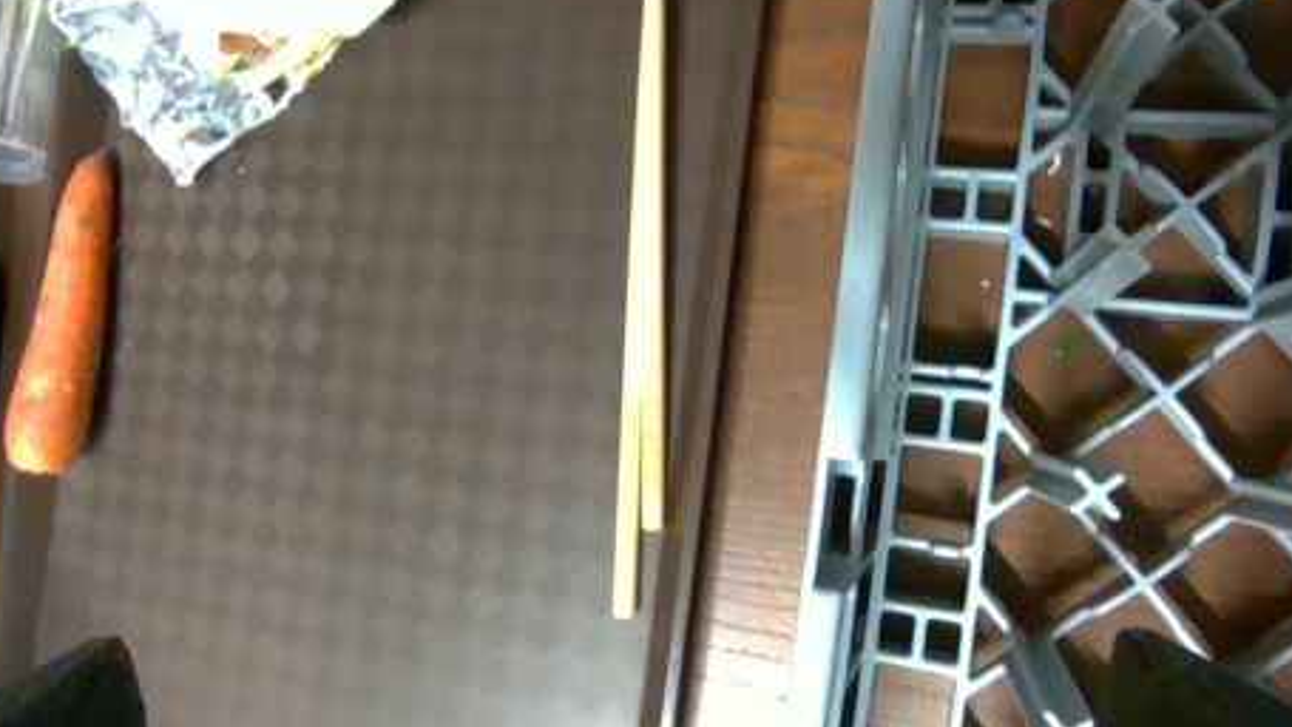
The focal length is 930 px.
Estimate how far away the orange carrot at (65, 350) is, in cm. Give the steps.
Actual size ≈ 13.3 cm
Edge pixels: (35, 474), (112, 165)
Size in the image = √((112 - 35)² + (474 - 165)²) = 318 px
Distance from the camera = focal length × actual size / size in the image = 930 × 13.3 / 318 = 38.9 cm
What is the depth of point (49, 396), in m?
0.37
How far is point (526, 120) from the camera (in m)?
0.34
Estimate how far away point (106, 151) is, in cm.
39.4
